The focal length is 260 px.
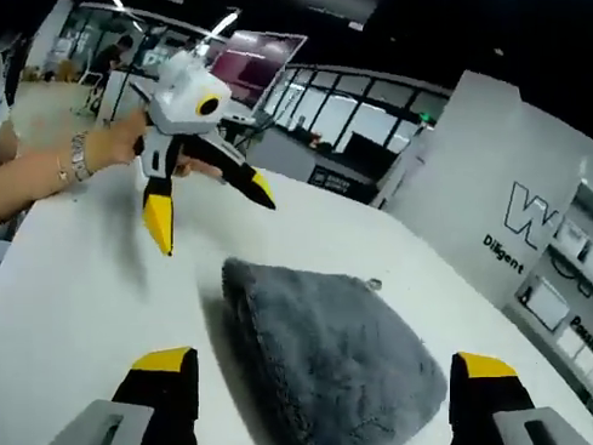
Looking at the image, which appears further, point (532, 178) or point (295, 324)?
point (532, 178)

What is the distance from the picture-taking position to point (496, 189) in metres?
1.996

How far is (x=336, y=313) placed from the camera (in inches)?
7.97

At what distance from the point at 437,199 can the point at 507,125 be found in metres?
1.206

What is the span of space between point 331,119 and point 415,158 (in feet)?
9.310

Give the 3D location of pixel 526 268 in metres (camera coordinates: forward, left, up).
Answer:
(1.650, -2.143, -0.398)

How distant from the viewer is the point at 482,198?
2108 millimetres

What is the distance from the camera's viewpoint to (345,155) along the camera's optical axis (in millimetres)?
4069

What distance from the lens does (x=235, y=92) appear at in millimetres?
593

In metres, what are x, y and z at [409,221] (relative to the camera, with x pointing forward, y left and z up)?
(2.635, -1.235, 0.024)

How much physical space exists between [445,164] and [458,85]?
103.7 centimetres

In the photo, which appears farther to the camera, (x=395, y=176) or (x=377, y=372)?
(x=395, y=176)

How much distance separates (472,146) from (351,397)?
9.483 ft

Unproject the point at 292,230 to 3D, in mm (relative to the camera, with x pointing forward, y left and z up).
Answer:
(465, 6, -15)

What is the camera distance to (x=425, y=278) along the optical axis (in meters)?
0.589

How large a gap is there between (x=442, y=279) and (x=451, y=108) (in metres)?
2.578

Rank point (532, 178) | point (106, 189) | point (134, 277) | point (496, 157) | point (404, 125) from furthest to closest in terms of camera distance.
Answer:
point (404, 125) > point (496, 157) > point (532, 178) > point (106, 189) > point (134, 277)

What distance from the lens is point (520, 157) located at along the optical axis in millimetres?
1791

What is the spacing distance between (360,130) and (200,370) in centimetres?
459.6

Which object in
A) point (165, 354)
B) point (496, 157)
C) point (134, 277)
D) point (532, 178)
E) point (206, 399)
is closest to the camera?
point (165, 354)

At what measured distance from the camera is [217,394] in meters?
0.148

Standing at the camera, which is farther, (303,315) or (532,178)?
(532,178)

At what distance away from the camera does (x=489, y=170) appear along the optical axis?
2.050 m
